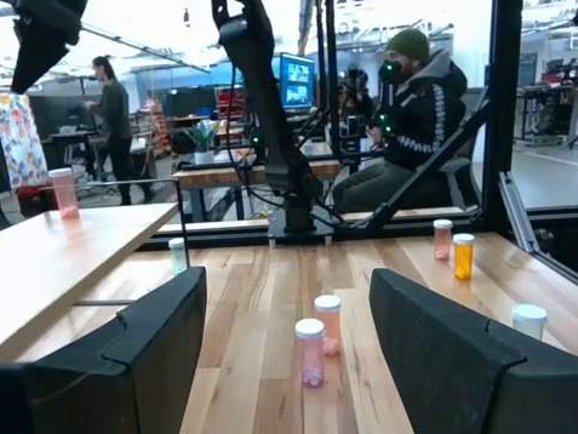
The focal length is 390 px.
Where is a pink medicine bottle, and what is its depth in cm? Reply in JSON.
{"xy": [310, 330], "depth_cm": 35.8}
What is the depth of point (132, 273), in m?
0.695
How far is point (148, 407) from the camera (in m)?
0.063
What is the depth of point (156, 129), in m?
4.145
